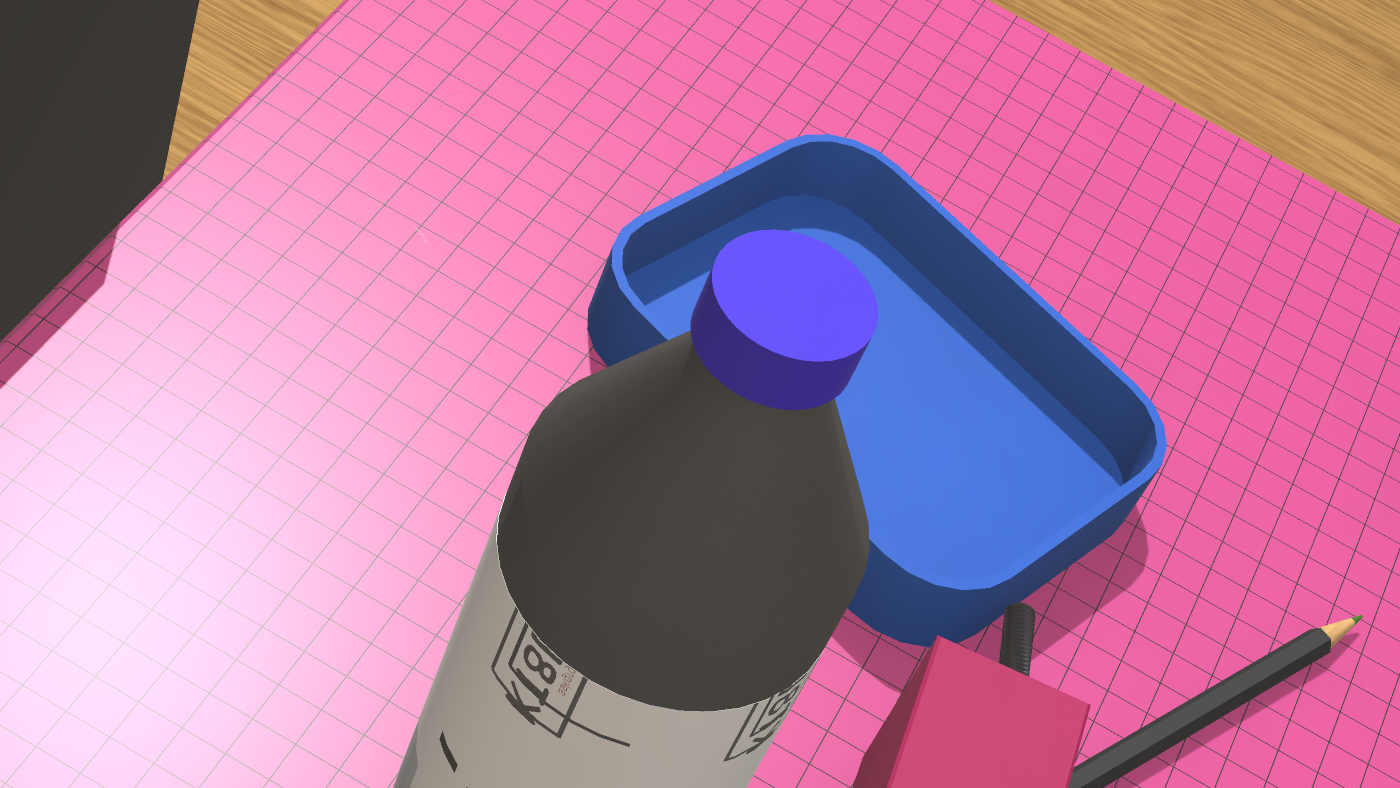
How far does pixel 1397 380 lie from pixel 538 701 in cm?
37.6

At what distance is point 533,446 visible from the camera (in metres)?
0.499

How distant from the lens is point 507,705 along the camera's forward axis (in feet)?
1.692

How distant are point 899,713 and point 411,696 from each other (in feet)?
0.368

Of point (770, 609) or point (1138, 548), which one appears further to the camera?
point (1138, 548)

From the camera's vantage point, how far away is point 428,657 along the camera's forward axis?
2.073 ft

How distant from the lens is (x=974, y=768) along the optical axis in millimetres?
589

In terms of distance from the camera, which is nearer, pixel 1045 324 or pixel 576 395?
pixel 576 395

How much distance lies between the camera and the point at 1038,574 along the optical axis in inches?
27.08

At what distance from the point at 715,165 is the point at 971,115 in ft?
0.305

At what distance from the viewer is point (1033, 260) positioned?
78.3 cm

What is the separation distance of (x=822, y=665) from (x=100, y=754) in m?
0.178

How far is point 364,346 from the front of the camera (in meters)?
0.688

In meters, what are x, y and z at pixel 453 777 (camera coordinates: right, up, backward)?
(-0.049, -0.077, -0.542)

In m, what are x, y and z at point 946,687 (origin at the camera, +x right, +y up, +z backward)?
(0.055, -0.065, -0.601)

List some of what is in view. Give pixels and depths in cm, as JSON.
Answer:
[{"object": "bottle", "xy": [667, 548], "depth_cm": 47.7}]

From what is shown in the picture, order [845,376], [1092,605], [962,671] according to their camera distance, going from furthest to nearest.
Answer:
[1092,605], [962,671], [845,376]

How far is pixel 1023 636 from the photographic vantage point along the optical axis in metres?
0.674
